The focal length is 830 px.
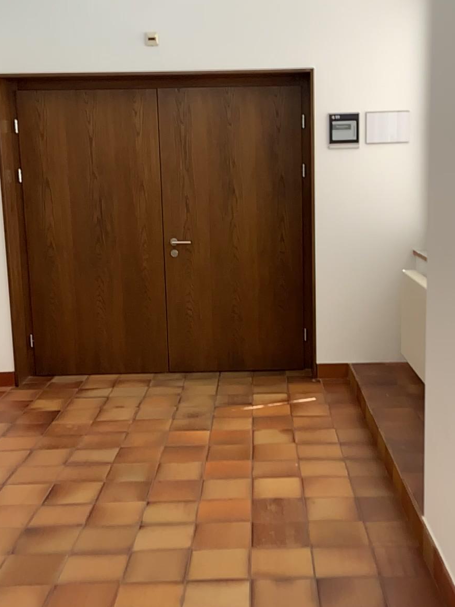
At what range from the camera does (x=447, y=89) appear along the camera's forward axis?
270 centimetres

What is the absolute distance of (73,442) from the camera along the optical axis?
4737 mm

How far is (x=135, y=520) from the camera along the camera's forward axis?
370 cm

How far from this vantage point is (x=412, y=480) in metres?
3.94

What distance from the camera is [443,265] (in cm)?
288

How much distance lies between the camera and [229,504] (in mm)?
3840

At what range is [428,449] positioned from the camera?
2947 millimetres

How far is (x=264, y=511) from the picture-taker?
3740mm
